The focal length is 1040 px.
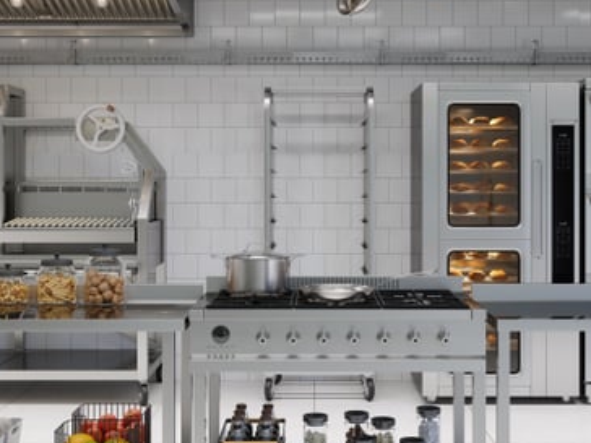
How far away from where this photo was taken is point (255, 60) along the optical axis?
23.4 ft

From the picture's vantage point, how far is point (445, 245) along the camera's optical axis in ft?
21.4

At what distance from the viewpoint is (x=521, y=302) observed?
4178 millimetres

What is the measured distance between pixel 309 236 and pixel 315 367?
11.6 feet

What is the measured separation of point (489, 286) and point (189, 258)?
132 inches

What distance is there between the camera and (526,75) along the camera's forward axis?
23.4ft

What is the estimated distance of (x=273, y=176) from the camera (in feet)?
23.5

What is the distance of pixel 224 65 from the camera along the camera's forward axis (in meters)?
7.16

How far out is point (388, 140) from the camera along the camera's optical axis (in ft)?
23.6

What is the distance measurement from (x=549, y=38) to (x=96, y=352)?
3795 millimetres

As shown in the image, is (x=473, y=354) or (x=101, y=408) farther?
(x=101, y=408)

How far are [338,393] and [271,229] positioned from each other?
1165 millimetres

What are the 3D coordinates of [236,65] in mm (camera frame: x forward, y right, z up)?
(7165, -410, 1082)

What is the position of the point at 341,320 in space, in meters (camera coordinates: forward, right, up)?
(3.67, 0.16, -0.35)

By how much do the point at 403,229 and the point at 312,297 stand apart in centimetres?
330

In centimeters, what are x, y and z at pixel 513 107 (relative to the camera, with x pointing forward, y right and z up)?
(656, 139, 72)

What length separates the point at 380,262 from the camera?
717 centimetres

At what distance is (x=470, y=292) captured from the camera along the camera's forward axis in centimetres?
425

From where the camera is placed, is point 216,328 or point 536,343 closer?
point 216,328

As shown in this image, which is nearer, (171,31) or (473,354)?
(473,354)

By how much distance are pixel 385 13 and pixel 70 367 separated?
10.4 feet
